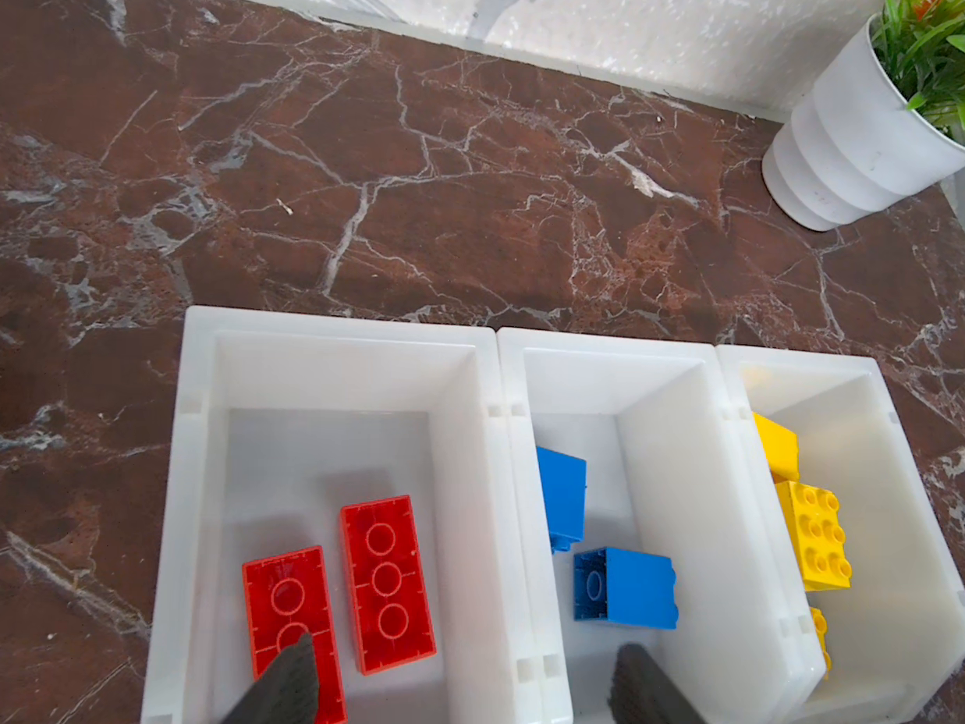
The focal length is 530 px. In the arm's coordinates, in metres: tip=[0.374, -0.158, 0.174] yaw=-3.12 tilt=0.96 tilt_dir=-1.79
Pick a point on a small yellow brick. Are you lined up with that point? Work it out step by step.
Small yellow brick: pixel (817, 535)
Spot straight below the gripper: (339, 663)
Error right in the image ≈ 0.235 m
Error up in the image ≈ 0.053 m
Image right, in the arm's axes = (cos(yaw), sin(yaw)) = (cos(-3.12), sin(-3.12)) = (-1.000, -0.022)
Image up, in the arm's axes = (-sin(yaw), cos(yaw)) = (0.022, -1.000)
Move = error right × image right + error up × image up = 0.235 × (-1.000, -0.022) + 0.053 × (0.022, -1.000) = (-0.234, -0.058) m
New position = tip + move = (0.374, -0.158) + (-0.234, -0.058) = (0.140, -0.216) m
Length of the move = √((-0.234)² + (-0.058)²) = 0.241 m
Lined up (within 0.02 m)? 0.241 ≥ 0.02, so no
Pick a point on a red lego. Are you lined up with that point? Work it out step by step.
Red lego: pixel (391, 629)
Spot straight below the gripper: (339, 663)
Error right in the image ≈ 0.018 m
Error up in the image ≈ 0.013 m
Image right, in the arm's axes = (cos(yaw), sin(yaw)) = (cos(-3.12), sin(-3.12)) = (-1.000, -0.022)
Image up, in the arm's axes = (-sin(yaw), cos(yaw)) = (0.022, -1.000)
Move = error right × image right + error up × image up = 0.018 × (-1.000, -0.022) + 0.013 × (0.022, -1.000) = (-0.018, -0.013) m
New position = tip + move = (0.374, -0.158) + (-0.018, -0.013) = (0.356, -0.171) m
Length of the move = √((-0.018)² + (-0.013)²) = 0.022 m
Lined up (within 0.02 m)? 0.022 ≥ 0.02, so no
